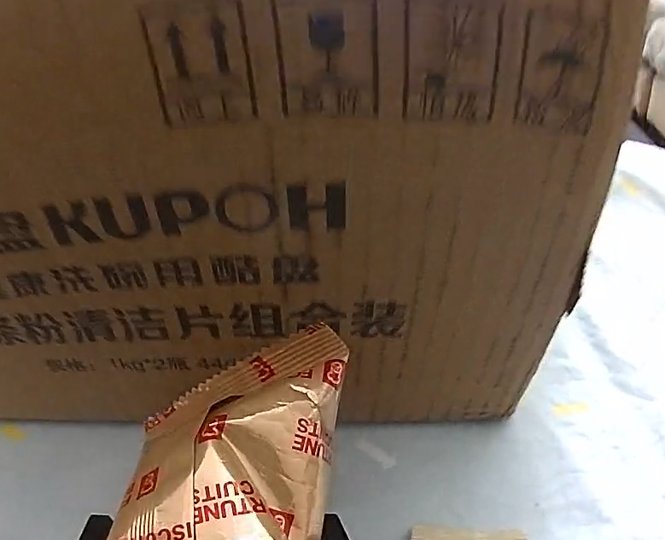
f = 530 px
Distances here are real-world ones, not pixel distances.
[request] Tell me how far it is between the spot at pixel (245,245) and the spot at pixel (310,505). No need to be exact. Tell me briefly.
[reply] Straight line: 6 cm.
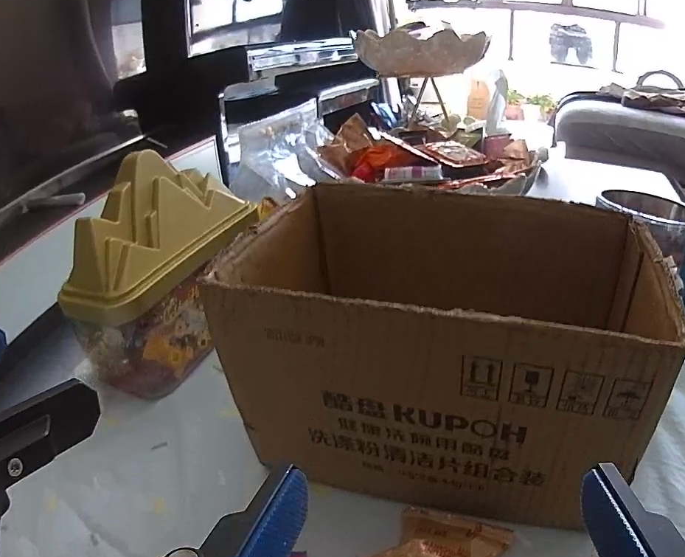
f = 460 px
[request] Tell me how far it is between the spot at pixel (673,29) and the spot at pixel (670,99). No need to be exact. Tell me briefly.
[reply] Straight line: 193 cm.
